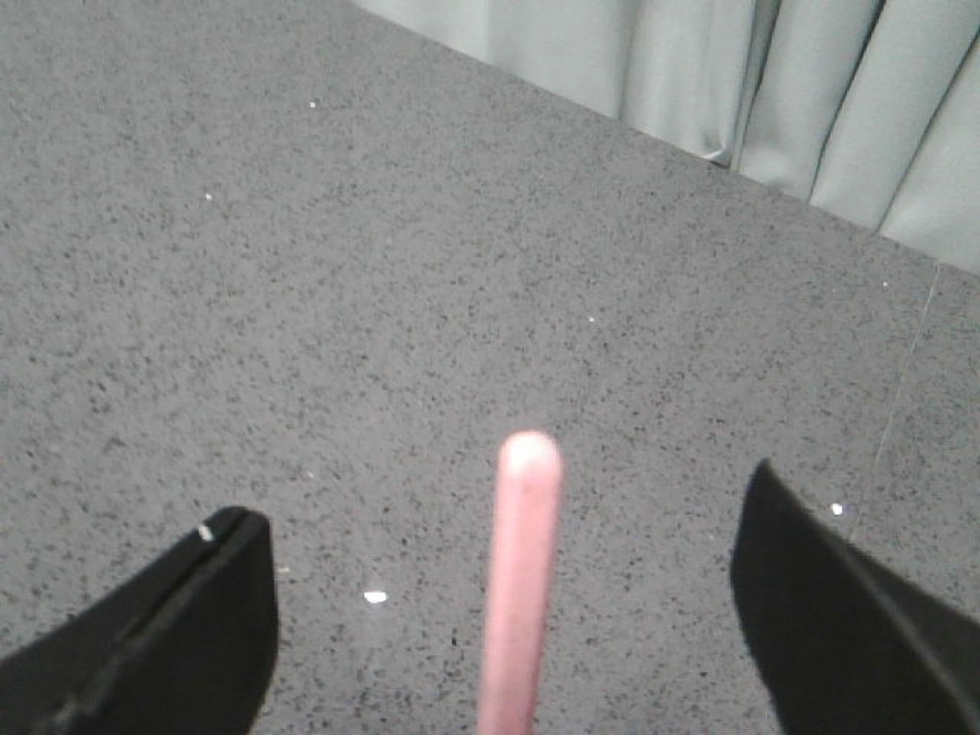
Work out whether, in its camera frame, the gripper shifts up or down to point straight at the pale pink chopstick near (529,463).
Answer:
It has to go up to point at the pale pink chopstick.
